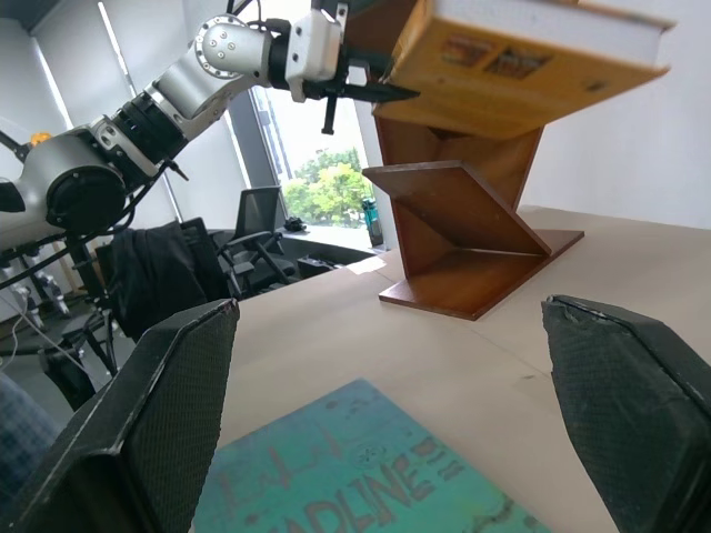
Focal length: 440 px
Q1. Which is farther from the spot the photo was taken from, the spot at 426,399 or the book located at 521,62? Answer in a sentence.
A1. The spot at 426,399 sits farther back.

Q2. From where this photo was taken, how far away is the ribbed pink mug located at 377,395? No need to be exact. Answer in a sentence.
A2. There isn't a ribbed pink mug in this view.

